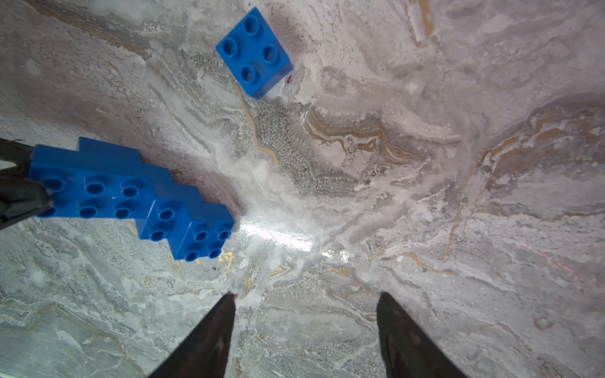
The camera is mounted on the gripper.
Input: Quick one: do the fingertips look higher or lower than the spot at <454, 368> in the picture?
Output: In the picture, the fingertips appear higher than the spot at <454, 368>.
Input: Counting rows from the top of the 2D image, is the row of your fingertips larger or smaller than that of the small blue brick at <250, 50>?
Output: The row number is larger for the fingertips.
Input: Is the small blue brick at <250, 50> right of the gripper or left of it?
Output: Left!
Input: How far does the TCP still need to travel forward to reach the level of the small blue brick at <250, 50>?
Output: Around 7.7 centimeters to go.
